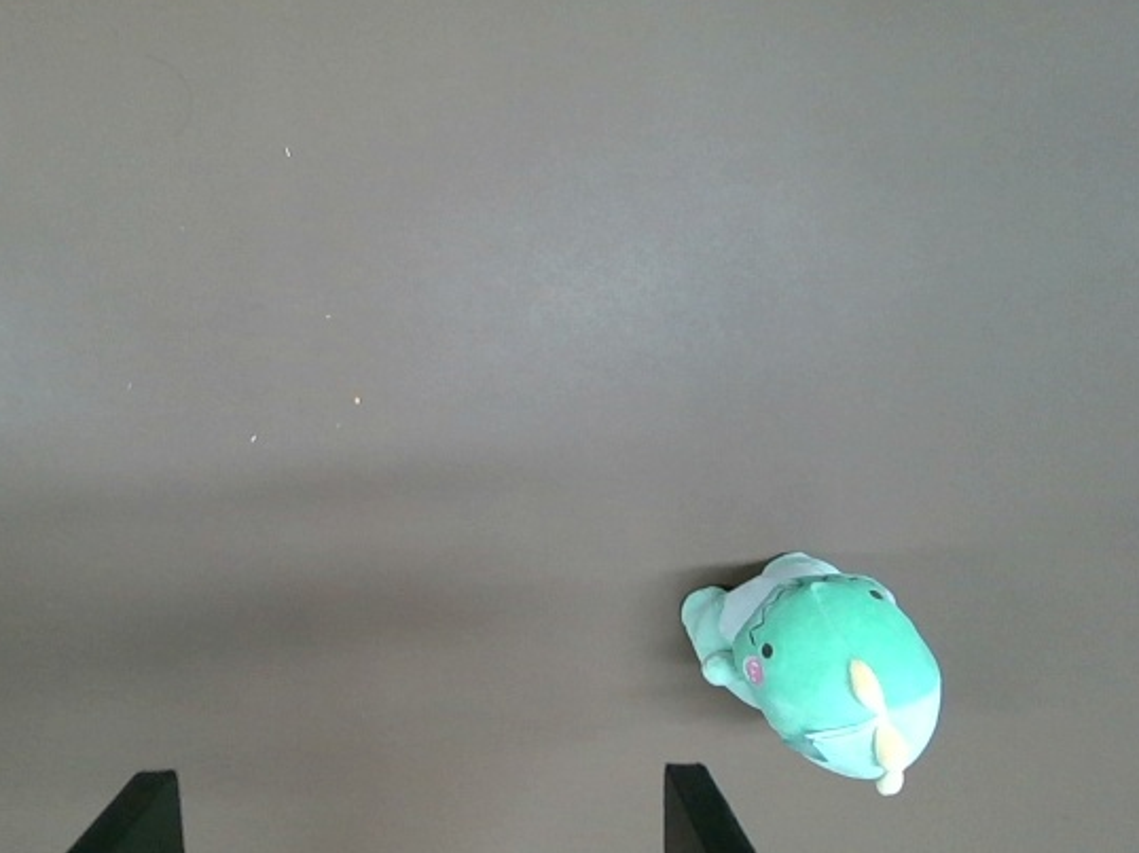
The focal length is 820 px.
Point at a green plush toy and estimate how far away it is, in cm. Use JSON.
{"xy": [822, 667], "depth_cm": 43.0}
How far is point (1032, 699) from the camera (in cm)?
61.2
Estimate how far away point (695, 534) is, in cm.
60.0
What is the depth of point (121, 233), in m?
0.58
